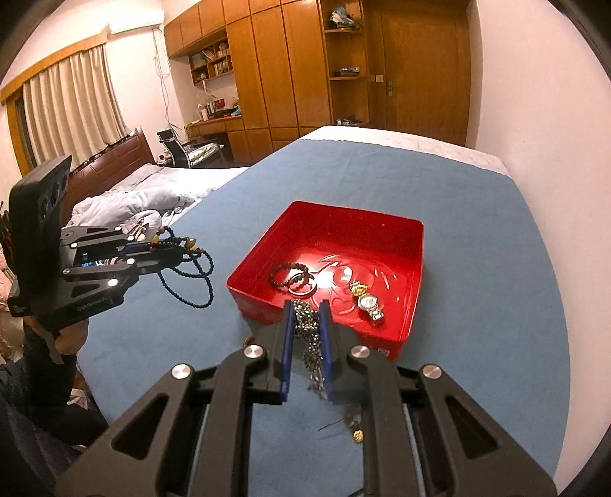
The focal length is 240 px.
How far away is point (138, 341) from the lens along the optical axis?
0.311 meters

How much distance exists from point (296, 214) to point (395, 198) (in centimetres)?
26.2

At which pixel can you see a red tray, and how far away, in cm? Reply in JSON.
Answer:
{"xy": [412, 245], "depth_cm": 38.7}

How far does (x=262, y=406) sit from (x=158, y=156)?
3395mm

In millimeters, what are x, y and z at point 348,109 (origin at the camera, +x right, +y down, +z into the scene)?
(433, -1422, 2056)

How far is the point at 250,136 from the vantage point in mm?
2468

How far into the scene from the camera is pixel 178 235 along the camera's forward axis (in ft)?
1.758

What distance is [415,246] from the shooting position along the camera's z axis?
0.384m

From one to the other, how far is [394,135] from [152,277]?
111.5 centimetres

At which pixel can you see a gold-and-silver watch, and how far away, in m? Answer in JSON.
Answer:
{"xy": [369, 304], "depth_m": 0.321}

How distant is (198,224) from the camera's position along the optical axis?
21.92 inches

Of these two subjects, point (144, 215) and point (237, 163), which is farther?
point (237, 163)

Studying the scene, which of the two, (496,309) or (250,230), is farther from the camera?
(250,230)

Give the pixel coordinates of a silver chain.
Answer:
[309, 337]

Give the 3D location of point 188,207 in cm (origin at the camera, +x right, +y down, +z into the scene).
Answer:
(-75.7, -26.7, 135.7)

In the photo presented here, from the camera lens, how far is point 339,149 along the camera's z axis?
2.768ft

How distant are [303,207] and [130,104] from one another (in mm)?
3152

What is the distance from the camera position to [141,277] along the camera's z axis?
43.4cm

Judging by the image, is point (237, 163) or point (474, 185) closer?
point (474, 185)

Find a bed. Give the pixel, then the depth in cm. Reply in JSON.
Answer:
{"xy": [145, 195], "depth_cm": 125.4}

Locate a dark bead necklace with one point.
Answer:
(191, 268)

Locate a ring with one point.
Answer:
[302, 285]

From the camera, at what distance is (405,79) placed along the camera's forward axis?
1.776m
